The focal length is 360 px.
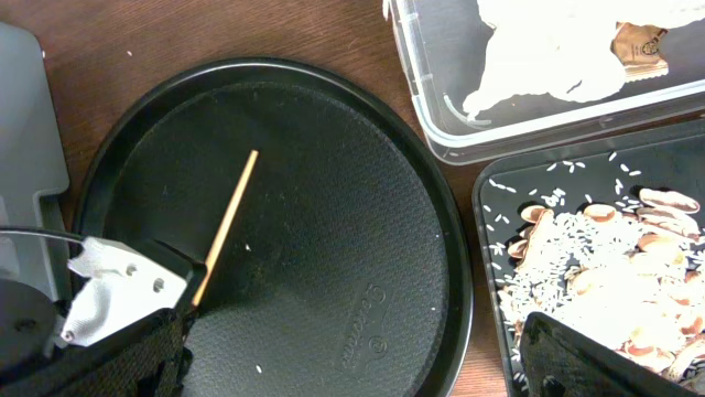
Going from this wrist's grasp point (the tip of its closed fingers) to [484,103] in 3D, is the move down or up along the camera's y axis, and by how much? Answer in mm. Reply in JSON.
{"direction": "up", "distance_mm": 100}

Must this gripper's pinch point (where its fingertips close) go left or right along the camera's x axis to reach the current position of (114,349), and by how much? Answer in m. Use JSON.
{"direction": "left", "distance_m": 0.046}

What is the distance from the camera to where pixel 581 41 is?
0.210m

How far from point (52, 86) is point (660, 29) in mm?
516

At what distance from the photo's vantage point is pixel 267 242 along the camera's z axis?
307 mm

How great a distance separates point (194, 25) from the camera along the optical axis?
319 mm

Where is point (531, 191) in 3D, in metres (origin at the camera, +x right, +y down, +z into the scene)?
(0.130, -0.005, 0.255)

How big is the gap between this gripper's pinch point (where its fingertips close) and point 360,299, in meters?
0.199

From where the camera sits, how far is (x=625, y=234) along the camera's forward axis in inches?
9.47

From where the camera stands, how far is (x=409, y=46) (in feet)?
0.878

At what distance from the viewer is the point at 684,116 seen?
23.0cm

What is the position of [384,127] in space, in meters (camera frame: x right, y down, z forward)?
(0.027, -0.053, 0.270)

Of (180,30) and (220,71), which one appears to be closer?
(220,71)

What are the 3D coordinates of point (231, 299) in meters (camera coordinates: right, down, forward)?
(-0.105, 0.090, 0.318)

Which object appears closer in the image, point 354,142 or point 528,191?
point 528,191

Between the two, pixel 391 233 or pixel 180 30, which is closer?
pixel 391 233

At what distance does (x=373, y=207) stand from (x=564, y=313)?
156mm

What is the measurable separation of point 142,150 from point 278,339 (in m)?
0.214

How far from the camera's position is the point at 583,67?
21.6 centimetres

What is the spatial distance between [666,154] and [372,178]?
19.8 centimetres

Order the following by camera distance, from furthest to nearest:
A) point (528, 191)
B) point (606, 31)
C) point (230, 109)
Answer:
point (230, 109) > point (528, 191) > point (606, 31)

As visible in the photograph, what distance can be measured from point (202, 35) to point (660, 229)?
0.385 m

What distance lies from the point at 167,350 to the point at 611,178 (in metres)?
0.277

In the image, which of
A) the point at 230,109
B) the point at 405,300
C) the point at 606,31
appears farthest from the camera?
the point at 230,109

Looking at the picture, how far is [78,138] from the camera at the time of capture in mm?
354

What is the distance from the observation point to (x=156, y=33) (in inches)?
12.91

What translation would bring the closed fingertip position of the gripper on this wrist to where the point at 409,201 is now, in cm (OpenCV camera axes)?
(4.6, -3.2, 18.0)
